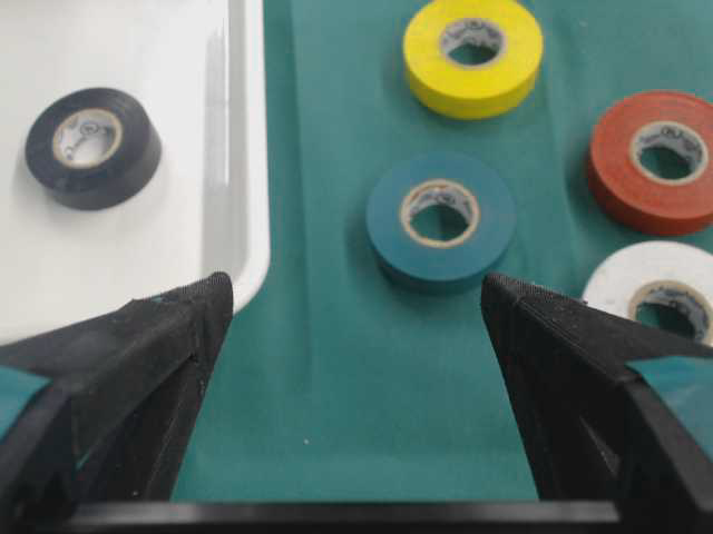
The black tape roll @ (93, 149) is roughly 2.5 inches across.
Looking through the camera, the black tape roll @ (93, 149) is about 15.4 inches away.
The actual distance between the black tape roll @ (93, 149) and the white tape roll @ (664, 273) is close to 11.8 inches.
